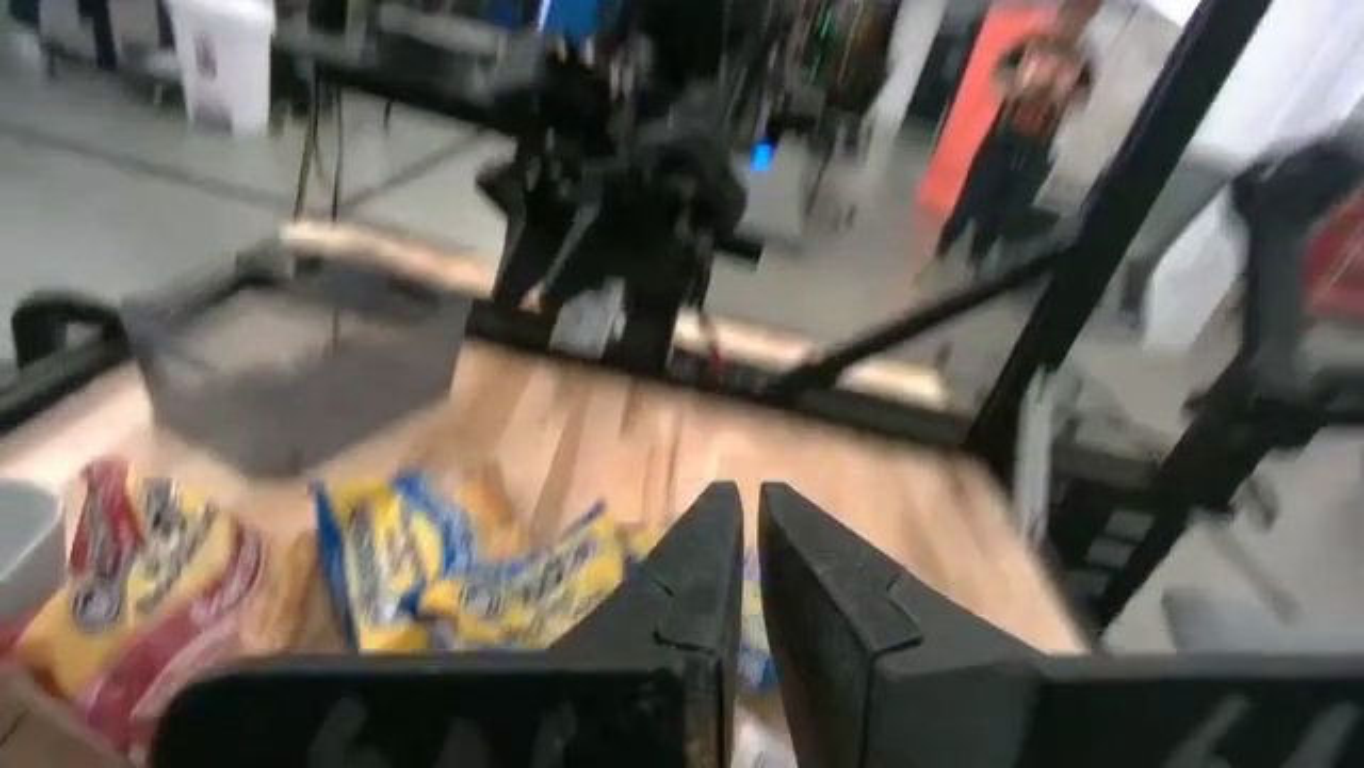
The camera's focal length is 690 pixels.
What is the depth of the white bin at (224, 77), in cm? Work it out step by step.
Physical span ≈ 44.1 cm
Edges: (182, 68), (269, 68)
Apparent span = 269 - 182 = 87 px
Depth = focal length · physical span / apparent span = 690 · 44.1 / 87 = 349.8 cm
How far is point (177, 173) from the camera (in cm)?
320.1
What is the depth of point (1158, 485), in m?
0.725
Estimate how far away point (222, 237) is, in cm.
279.0
